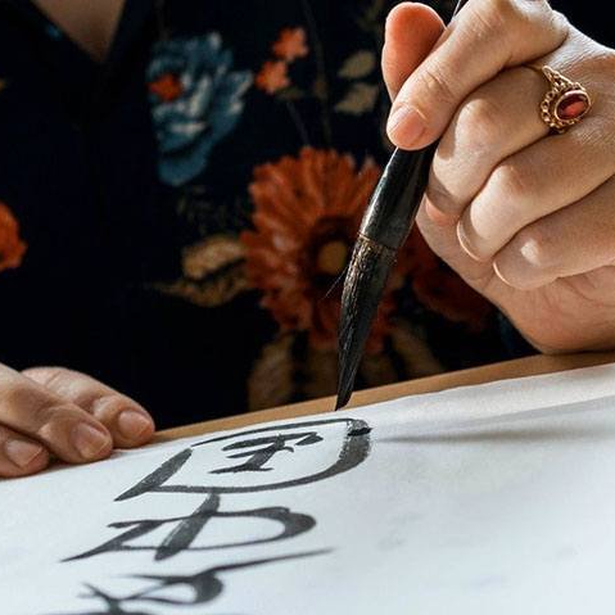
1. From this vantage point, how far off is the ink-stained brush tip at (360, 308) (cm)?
54.1 cm.
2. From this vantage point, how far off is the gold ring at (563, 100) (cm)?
54.7 cm.
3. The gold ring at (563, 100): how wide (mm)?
19 mm.
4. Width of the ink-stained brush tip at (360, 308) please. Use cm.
1.1 cm.
